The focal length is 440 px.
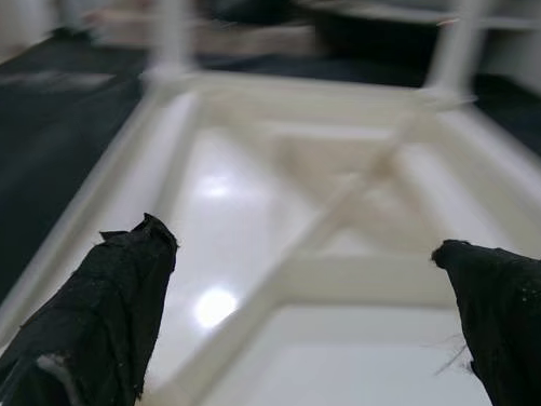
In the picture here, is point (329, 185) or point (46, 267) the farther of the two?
point (329, 185)

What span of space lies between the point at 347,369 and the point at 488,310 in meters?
0.15

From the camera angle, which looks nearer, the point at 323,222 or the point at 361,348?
the point at 361,348

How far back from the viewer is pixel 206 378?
8.18 inches

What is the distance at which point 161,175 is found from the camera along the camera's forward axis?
33.3 cm

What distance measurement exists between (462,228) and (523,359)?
0.27 m

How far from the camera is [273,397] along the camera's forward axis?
0.21 metres

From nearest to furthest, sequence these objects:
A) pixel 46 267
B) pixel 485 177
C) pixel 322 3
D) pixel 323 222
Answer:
1. pixel 46 267
2. pixel 323 222
3. pixel 485 177
4. pixel 322 3

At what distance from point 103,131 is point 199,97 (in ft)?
0.36

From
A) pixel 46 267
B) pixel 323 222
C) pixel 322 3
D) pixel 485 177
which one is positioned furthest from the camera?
pixel 322 3

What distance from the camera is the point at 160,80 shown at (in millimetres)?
501

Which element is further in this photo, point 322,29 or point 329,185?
point 322,29

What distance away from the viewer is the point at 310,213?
32.2 cm

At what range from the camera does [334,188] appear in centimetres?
34.0

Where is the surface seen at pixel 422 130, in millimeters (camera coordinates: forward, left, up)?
(469, -164, 78)

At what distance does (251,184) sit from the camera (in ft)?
1.20

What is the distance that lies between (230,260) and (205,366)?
8.1 centimetres

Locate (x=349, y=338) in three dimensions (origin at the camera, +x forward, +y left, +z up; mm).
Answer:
(237, -43, -73)

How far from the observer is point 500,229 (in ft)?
1.06

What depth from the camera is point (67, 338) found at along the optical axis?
0.06 meters

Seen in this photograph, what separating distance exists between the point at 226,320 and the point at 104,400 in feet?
0.52

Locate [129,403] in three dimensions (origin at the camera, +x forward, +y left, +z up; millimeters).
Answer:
(76, 24, -34)
